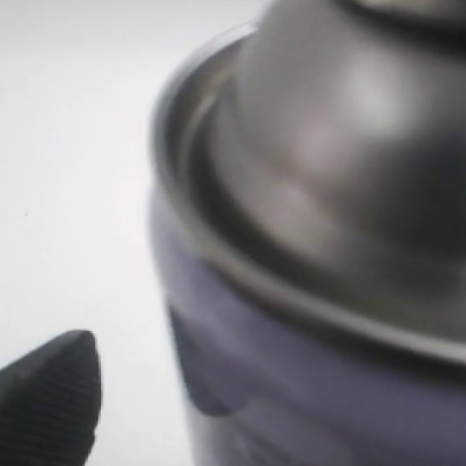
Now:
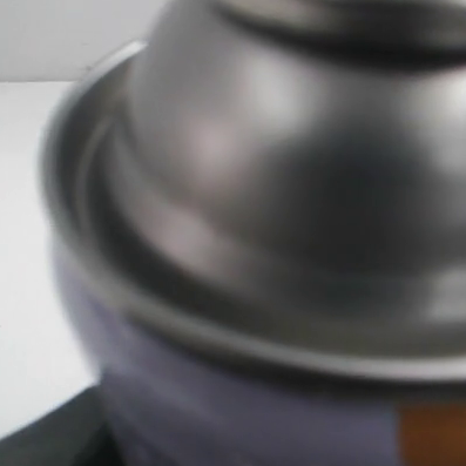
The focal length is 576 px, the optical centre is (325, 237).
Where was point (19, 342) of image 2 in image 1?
[49, 232]
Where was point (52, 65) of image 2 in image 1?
out of view
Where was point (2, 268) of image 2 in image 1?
[32, 161]
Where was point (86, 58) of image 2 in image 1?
out of view
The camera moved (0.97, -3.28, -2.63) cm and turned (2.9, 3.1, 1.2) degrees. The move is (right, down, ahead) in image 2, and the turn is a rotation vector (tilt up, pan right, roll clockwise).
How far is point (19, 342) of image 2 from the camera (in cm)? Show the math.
Match in image 1: (49, 232)
Lens distortion: small
With the camera's turn undone = (49, 232) rotated by (-2.9, -3.1, -1.2) degrees = (10, 268)
Parallax in y = 268 - 342 = -74 px
Pixels from centre = 268 - 237 = 31 px
Depth = (focal length × move down - pixels from centre × move ahead) / parallax = (576 × (-3.28) - 31 × (-2.63)) / (-74) = (-1889.28 - (-81.53)) / (-74) = -1807.75 / (-74) = 24.4 cm
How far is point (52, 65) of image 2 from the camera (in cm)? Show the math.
Match in image 1: out of view, so can't triangulate
Depth by eye ≈ 42.9 cm
